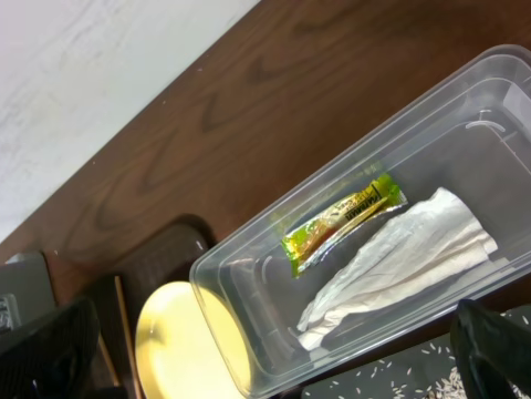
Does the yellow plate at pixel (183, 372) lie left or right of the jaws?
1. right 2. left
2. left
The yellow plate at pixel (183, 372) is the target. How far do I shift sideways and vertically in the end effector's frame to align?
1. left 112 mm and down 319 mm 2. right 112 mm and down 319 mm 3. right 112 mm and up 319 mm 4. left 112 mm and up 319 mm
1. left 112 mm and down 319 mm
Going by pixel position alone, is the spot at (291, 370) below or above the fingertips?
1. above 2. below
2. below
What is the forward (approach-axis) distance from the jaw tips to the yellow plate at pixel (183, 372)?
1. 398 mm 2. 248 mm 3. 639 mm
2. 248 mm
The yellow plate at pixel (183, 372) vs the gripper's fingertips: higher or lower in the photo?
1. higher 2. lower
2. lower
